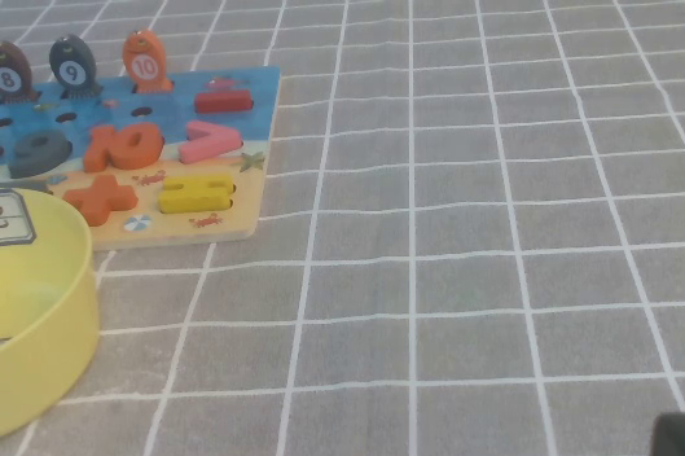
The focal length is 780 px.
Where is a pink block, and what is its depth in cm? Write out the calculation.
Pixel: (211, 139)
Opposite edges: (180, 145), (235, 130)
Size in the image = √((235 - 180)² + (145 - 130)²) = 57 px
Actual size ≈ 3.0 cm
Distance from the camera = focal length × actual size / size in the image = 780 × 3.0 / 57 = 41.1 cm
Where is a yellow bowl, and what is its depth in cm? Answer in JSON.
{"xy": [47, 281], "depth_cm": 34.8}
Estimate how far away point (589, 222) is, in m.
0.366
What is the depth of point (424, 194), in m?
0.391
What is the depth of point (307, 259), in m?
0.361
